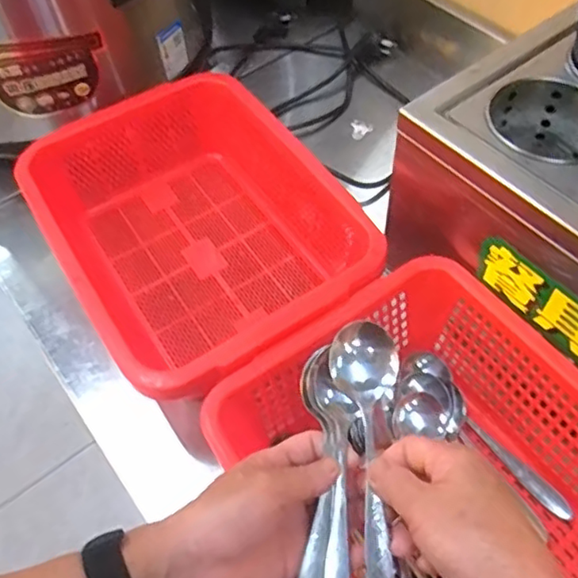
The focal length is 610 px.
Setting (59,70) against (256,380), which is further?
(59,70)

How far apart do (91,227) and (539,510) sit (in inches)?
20.33

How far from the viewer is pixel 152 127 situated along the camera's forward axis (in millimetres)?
682

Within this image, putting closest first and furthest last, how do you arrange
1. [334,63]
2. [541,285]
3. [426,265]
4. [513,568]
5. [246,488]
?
1. [513,568]
2. [246,488]
3. [541,285]
4. [426,265]
5. [334,63]

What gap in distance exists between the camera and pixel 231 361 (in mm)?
493

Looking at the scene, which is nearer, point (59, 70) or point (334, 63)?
point (59, 70)

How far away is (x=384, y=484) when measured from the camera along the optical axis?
1.246 feet

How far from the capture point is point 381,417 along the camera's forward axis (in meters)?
0.532

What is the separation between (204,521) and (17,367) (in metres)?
1.297

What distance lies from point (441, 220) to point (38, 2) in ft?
1.499

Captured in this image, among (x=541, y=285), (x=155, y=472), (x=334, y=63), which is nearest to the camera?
(x=541, y=285)

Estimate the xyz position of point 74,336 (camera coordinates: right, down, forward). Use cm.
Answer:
(-22.3, 4.9, 64.1)

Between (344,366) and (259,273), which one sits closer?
(344,366)

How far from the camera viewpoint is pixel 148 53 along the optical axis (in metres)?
0.726

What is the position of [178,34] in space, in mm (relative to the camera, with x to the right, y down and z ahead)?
(-134, -308, 727)

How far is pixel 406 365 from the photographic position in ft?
1.852

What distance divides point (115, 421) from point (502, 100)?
473mm

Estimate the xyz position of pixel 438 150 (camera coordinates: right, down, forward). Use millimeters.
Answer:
(124, -115, 499)

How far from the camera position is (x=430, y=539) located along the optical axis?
0.329 meters

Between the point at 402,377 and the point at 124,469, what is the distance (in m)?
0.286

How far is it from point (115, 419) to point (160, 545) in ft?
0.898

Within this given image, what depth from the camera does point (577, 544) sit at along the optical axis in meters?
0.496

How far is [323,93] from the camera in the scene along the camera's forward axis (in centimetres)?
84.0
